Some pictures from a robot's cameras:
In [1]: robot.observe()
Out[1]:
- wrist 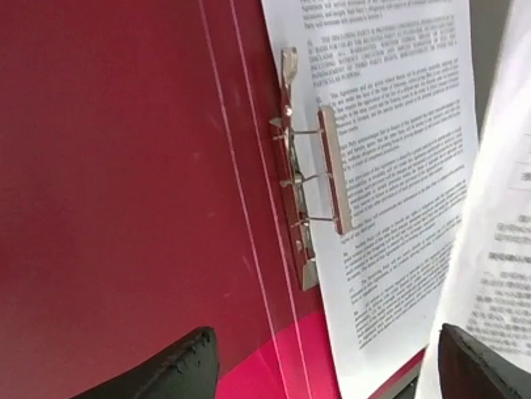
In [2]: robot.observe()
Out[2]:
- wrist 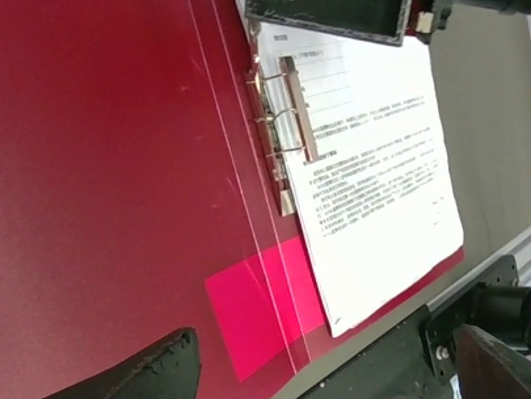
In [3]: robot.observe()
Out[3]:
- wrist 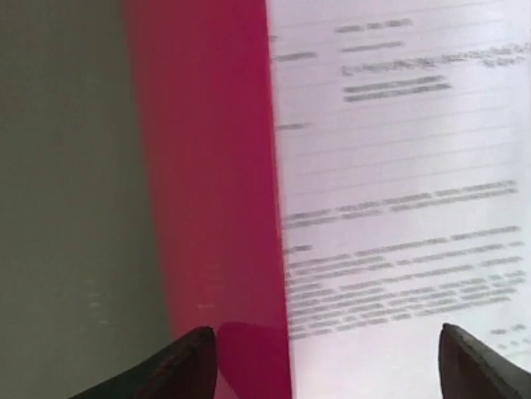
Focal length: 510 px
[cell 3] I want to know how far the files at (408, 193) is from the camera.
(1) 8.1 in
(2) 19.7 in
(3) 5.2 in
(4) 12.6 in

4

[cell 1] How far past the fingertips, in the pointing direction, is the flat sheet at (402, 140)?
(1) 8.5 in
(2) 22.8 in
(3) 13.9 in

1

